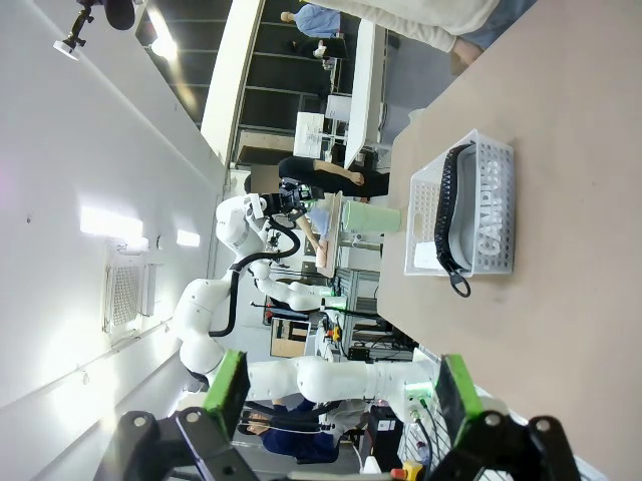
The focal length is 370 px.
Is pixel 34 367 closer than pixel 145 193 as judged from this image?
Yes

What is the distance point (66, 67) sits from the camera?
2512 millimetres

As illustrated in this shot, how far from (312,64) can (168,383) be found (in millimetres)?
5521

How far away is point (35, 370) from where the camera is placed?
7.373 feet

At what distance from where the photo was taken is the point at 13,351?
6.646 feet

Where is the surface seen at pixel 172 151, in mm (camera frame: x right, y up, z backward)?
(-2138, 1493, -5038)

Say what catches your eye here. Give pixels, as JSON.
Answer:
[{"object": "basket", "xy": [421, 225]}]

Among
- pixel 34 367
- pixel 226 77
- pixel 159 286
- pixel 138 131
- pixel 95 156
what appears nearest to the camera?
pixel 34 367

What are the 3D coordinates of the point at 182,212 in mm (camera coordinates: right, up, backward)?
(-2098, 614, -5477)

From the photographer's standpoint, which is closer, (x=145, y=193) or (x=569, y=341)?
(x=569, y=341)

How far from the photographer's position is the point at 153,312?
4.490 m

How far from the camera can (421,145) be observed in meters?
1.214

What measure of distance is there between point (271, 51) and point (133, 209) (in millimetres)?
3518

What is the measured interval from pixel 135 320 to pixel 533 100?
14.765ft

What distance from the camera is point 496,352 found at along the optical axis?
0.605m

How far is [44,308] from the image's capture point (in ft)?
8.098

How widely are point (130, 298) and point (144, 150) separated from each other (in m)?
1.865

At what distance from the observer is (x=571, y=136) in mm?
376
